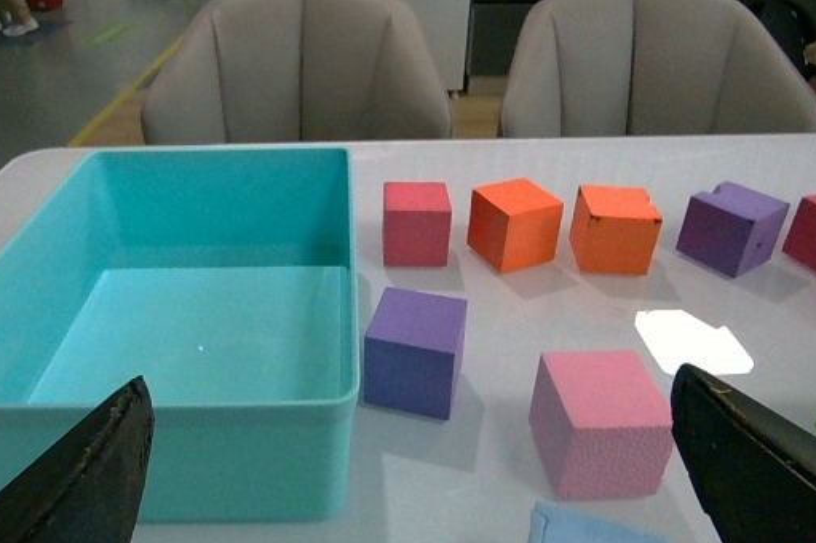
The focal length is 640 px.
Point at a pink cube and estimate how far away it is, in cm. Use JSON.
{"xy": [417, 208], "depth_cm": 56.2}
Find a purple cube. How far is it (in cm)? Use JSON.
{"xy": [732, 224], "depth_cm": 54.8}
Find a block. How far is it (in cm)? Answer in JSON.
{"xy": [598, 412], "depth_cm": 34.5}
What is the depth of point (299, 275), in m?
0.58
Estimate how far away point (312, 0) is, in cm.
103.6
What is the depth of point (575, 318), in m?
0.52
